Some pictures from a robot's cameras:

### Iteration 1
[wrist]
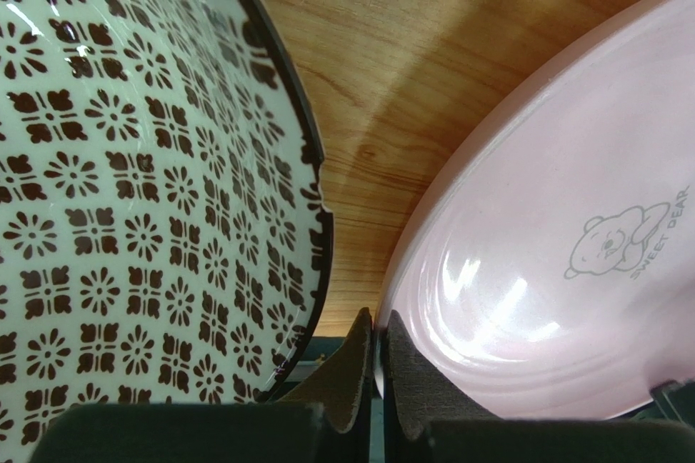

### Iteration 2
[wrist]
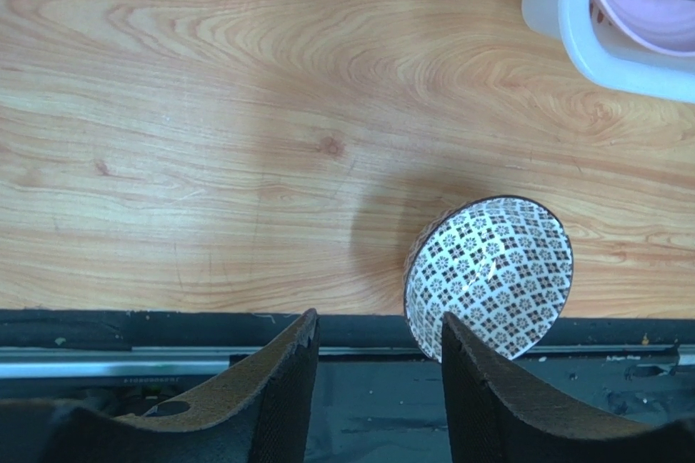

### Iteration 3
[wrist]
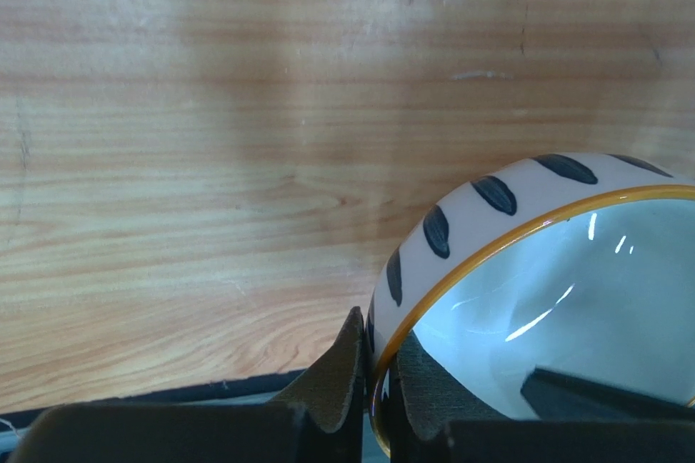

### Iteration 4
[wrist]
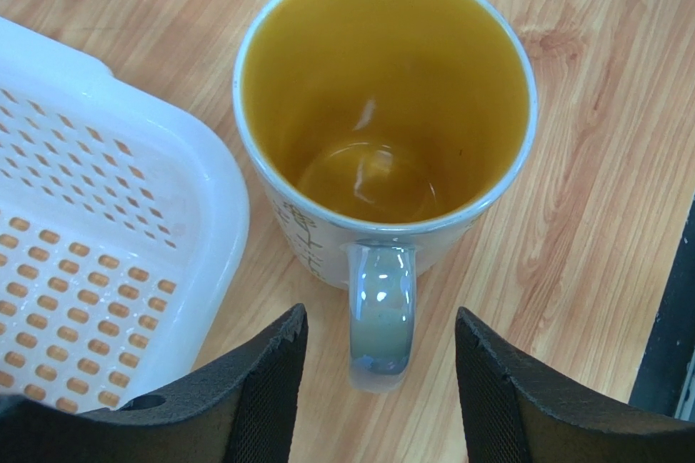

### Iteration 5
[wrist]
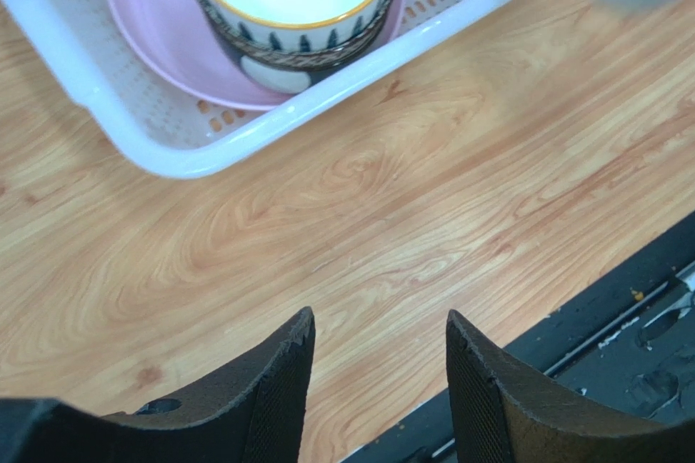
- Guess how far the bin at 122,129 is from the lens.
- ~216 millimeters
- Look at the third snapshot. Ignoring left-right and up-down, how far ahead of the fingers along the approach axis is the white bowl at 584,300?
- ~16 millimeters
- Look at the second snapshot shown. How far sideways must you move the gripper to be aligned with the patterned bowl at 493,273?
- 70 millimeters to the right
